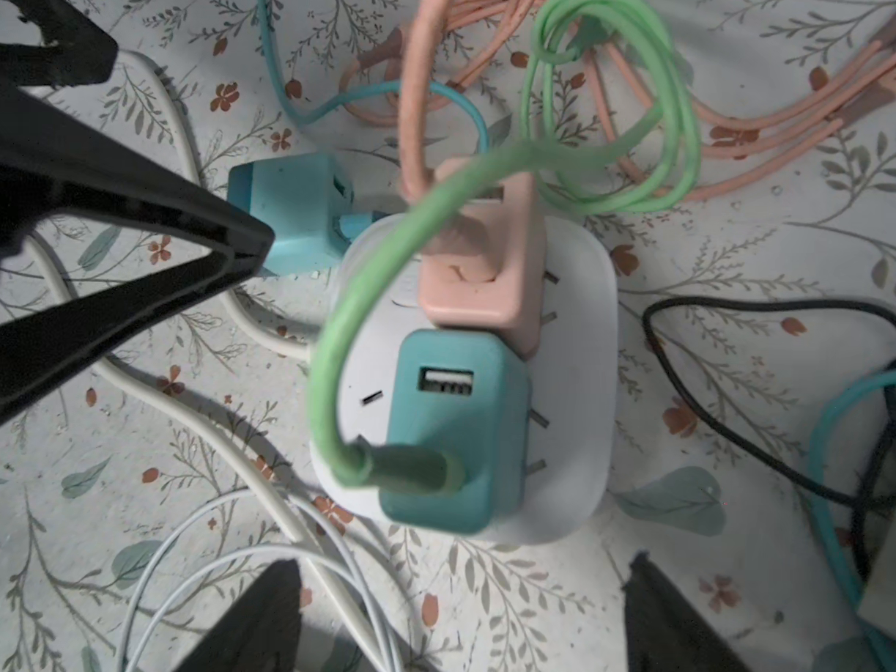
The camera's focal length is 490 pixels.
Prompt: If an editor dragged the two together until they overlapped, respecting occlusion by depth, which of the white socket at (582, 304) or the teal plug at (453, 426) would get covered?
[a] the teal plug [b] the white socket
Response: [b]

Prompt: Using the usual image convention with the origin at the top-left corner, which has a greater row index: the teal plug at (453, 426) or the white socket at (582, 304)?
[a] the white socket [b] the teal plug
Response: [b]

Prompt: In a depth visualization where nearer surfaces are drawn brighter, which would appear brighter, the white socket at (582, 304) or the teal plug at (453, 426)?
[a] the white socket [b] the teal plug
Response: [b]

